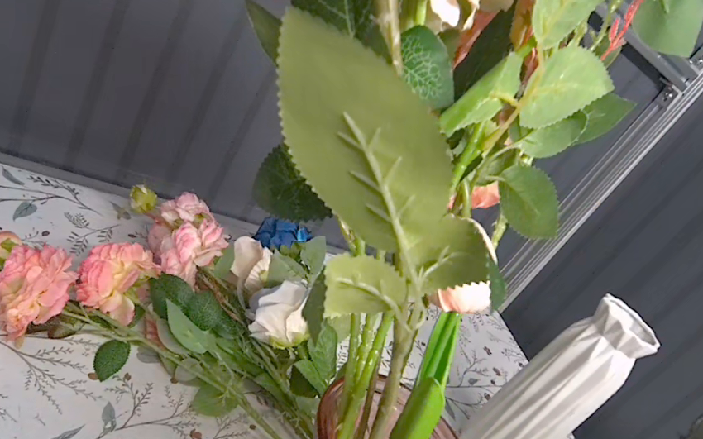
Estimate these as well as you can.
Checking: how far is the surface at (140,24) from my camera right now? A rough figure will do. Tell me briefly.
Answer:
Roughly 0.60 m from the viewpoint.
how far away is the surface at (410,332) from the camera in this shot
A rough figure will do. Tell me briefly.
Answer:
The surface at (410,332) sits about 0.18 m away.
Roughly how much farther back than the surface at (295,153) is the surface at (650,246)? A rough figure will do. Tell me briefly.
Answer:
Just about 0.74 m.
nearer the camera? the surface at (294,100) or the surface at (77,252)
Tell me briefly.
Answer:
Pretty sure it's the surface at (294,100).
the depth at the surface at (68,197)? A rough figure will do. Tell me briefly.
Answer:
Roughly 0.60 m from the viewpoint.
